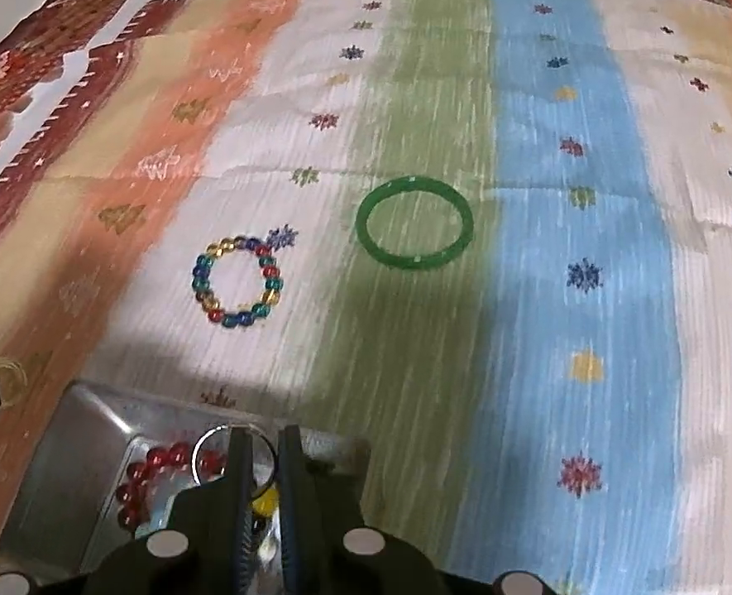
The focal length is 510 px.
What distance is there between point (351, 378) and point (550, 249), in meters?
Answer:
Looks like 0.144 m.
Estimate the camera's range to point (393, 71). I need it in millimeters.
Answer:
Approximately 416 mm.
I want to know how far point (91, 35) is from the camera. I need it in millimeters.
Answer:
Roughly 589 mm from the viewpoint.
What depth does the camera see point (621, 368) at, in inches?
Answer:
Somewhere near 9.8 in.
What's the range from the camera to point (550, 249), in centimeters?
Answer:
Point (550, 249) sits about 29.6 cm away.
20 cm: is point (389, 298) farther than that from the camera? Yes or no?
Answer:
yes
